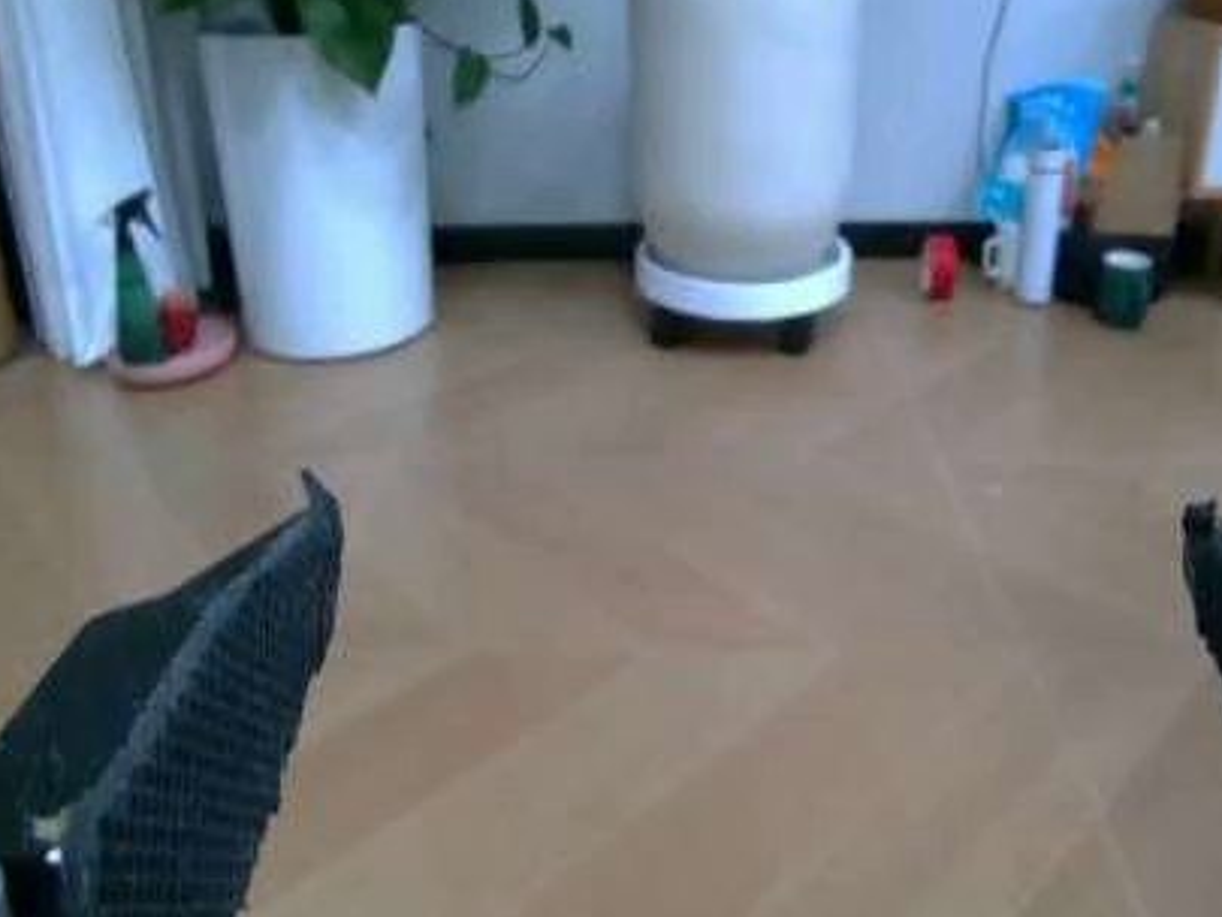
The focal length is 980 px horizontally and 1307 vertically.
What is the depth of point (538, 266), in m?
2.135
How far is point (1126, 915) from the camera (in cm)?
77.5
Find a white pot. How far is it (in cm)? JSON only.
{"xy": [324, 164], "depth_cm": 160.8}
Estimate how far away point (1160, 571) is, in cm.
115.8
